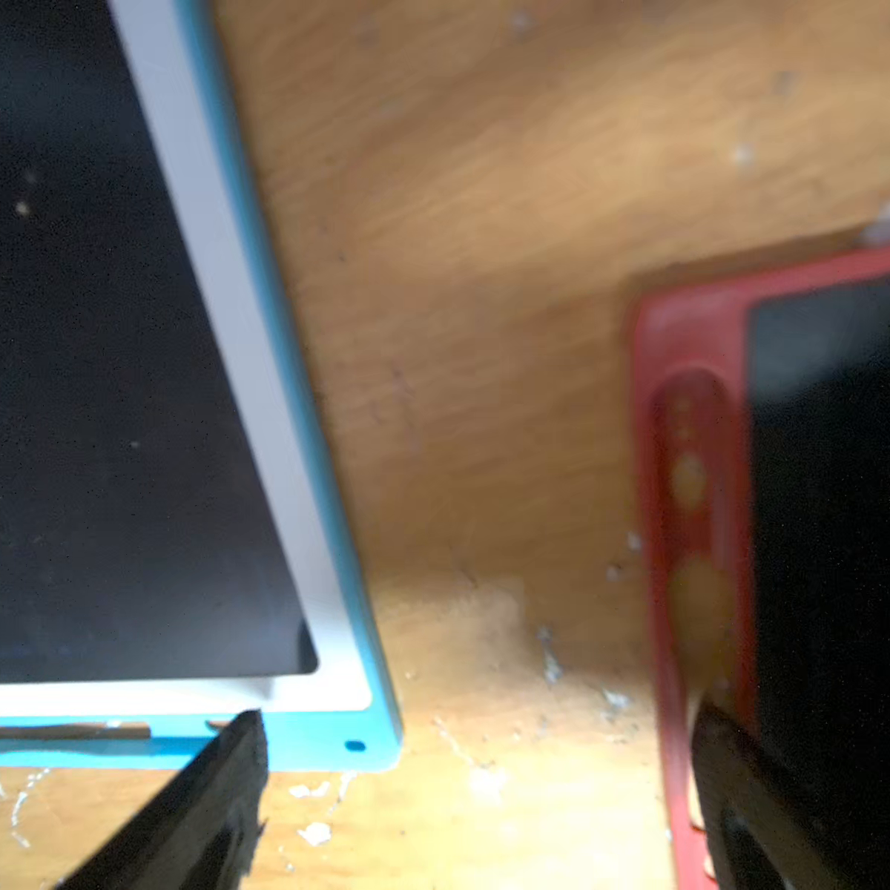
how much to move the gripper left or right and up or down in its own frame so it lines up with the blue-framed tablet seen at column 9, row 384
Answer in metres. Left 0.079 metres, up 0.059 metres
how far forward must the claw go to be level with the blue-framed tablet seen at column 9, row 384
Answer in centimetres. 1.9 centimetres
